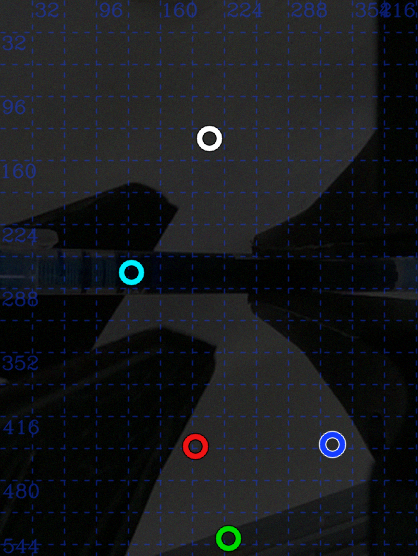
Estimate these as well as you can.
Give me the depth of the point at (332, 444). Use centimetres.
32.3 cm
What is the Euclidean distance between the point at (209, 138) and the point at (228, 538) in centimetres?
23.7 cm
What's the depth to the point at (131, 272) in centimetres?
12.7 cm
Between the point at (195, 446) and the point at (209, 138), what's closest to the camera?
The point at (209, 138)
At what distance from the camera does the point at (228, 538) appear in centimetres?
36.4 cm
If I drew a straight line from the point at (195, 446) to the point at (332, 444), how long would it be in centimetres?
7.5 cm
